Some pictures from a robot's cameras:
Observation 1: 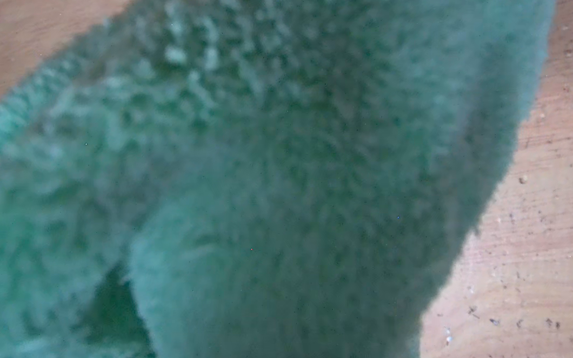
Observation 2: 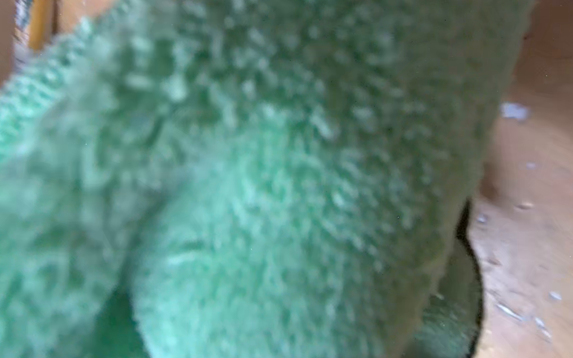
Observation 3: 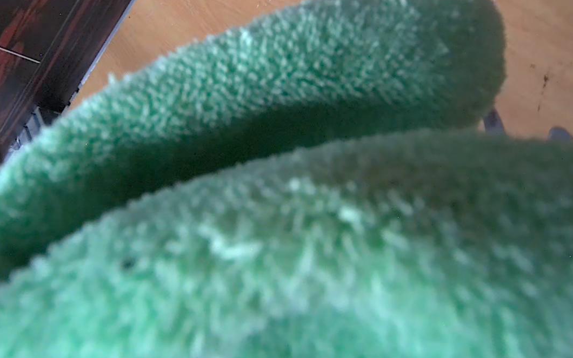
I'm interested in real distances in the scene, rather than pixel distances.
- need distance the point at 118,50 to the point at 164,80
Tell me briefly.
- 57.8 centimetres or so.
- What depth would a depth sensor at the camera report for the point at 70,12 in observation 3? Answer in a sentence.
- I'd say 57.4 centimetres.
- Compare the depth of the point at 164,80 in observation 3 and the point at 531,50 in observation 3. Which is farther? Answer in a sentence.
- My answer is the point at 531,50 in observation 3.
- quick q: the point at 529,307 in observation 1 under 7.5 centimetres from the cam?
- no
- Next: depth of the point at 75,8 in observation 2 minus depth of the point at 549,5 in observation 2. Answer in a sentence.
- I'd say 11.8 centimetres.
